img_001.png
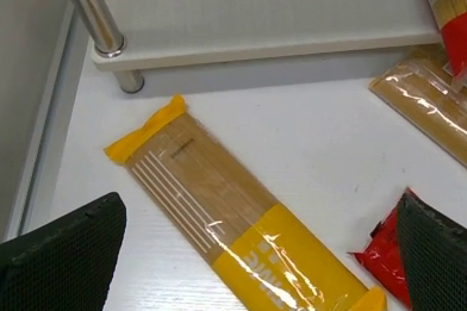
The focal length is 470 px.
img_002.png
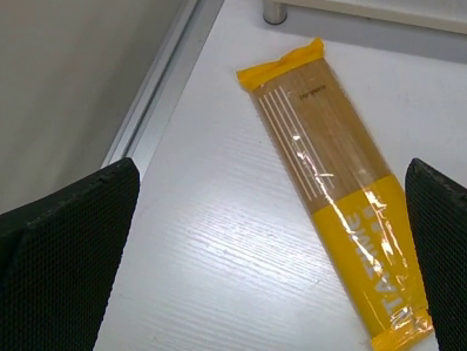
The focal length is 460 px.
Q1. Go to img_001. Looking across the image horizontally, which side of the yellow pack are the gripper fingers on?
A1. left

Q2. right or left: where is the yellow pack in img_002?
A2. right

